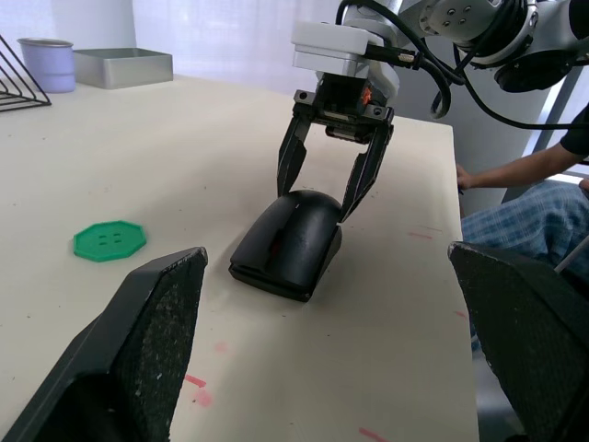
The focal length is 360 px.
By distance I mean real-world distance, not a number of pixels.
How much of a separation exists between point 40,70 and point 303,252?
59.2cm

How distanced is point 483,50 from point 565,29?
64mm

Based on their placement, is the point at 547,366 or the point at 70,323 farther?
the point at 70,323

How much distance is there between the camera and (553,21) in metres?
0.293

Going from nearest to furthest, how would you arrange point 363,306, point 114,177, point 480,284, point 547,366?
point 547,366 < point 480,284 < point 363,306 < point 114,177

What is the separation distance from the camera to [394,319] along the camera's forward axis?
8.92 inches

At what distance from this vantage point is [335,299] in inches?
9.34

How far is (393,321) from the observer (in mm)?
225

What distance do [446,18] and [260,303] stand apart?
0.260m

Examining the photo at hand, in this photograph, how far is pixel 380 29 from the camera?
0.837ft

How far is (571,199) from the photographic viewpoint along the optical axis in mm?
798

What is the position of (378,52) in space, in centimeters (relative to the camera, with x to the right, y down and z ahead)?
(4.9, -9.8, 21.0)

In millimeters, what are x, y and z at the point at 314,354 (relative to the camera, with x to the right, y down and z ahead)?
(11, 72, 195)

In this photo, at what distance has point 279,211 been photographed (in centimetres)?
26.5

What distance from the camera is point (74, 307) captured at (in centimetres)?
20.3

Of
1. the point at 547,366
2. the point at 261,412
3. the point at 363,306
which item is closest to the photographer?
the point at 547,366

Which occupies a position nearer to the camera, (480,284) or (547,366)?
(547,366)

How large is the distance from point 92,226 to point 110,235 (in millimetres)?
21

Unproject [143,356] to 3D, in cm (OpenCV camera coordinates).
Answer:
(-2.6, 2.4, 6.2)

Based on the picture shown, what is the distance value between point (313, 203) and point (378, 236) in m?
0.081

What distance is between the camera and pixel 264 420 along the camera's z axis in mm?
159

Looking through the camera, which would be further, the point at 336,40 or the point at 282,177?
the point at 282,177

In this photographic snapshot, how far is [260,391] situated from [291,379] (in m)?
0.016
